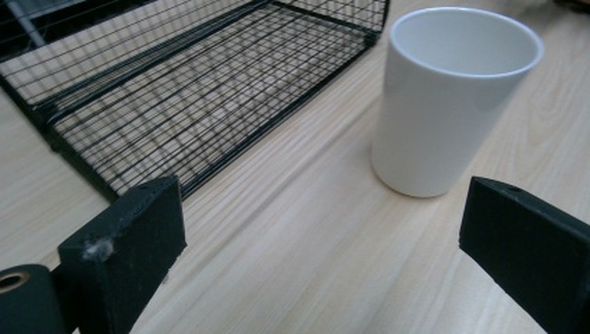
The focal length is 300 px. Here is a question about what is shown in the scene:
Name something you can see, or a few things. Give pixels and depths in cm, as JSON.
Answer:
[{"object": "cup", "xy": [451, 98], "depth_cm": 14.1}, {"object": "basket", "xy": [188, 84], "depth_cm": 30.5}]

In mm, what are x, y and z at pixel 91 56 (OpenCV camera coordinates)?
(-241, -131, 356)

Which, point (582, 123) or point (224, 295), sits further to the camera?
point (582, 123)

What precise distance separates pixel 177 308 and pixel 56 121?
8.60 inches

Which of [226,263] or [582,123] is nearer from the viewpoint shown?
[226,263]

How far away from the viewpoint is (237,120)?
26.8 cm

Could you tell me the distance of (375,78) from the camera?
303 mm

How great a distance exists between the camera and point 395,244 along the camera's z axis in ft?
0.614

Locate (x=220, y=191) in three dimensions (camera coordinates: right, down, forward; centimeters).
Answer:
(-5.3, 1.8, 22.0)

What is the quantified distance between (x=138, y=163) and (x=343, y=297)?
0.603ft

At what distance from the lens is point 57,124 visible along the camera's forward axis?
27.5 centimetres

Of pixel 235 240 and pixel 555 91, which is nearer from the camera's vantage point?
pixel 235 240

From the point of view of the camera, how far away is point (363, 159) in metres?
0.234

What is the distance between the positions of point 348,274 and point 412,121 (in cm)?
9.4

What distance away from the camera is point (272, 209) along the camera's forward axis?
0.208 metres

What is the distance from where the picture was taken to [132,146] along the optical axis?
251mm

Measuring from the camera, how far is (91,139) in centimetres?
26.0

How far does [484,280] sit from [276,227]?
12.6 centimetres
